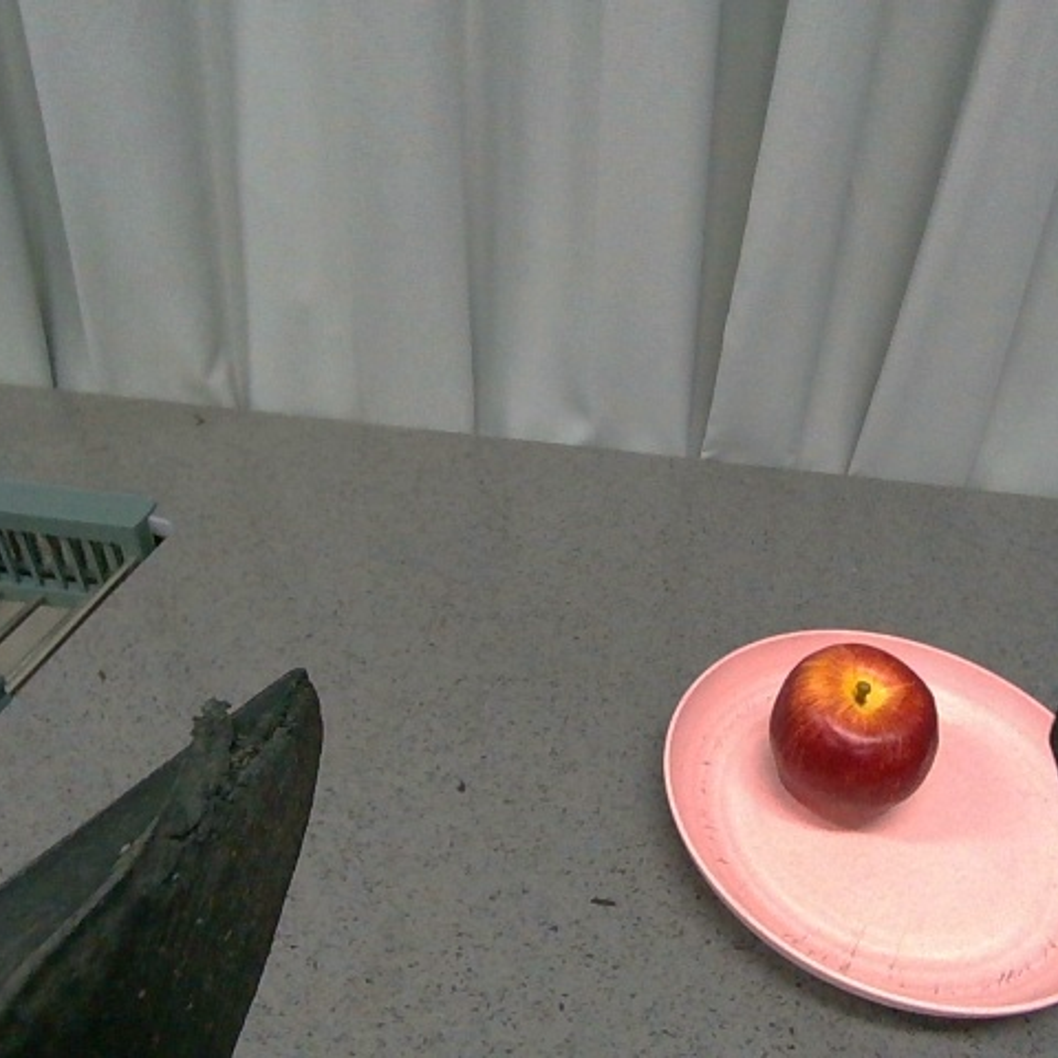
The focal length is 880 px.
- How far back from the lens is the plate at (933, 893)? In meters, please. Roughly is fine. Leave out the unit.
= 0.40
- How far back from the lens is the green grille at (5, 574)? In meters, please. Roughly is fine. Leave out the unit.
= 0.65
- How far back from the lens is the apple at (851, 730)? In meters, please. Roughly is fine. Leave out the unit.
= 0.40
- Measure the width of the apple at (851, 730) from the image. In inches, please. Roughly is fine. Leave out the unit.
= 3
